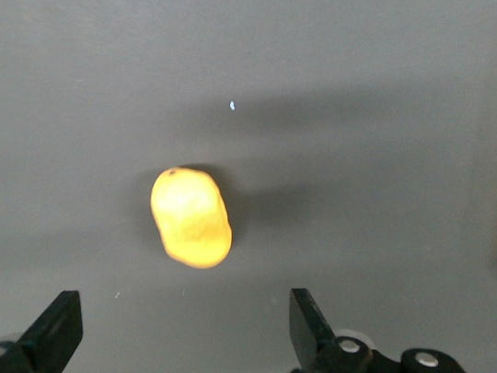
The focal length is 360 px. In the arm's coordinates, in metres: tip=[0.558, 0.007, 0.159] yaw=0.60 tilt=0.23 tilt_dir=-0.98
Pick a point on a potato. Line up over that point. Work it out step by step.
Potato: pixel (190, 216)
Spot straight below the gripper: (195, 214)
Error right in the image ≈ -0.003 m
Error up in the image ≈ -0.002 m
Image right, in the arm's axes = (cos(yaw), sin(yaw)) = (cos(0.60), sin(0.60)) = (0.825, 0.565)
Image up, in the arm's axes = (-sin(yaw), cos(yaw)) = (-0.565, 0.825)
Move = error right × image right + error up × image up = -0.003 × (0.825, 0.565) + (-0.002) × (-0.565, 0.825) = (-0.001, -0.003) m
Target = tip + move = (0.558, 0.007) + (-0.001, -0.003) = (0.557, 0.004) m
Distance to move = √((-0.001)² + (-0.003)²) = 0.003 m
Already lined up (within 0.02 m)? 0.003 < 0.02, so yes
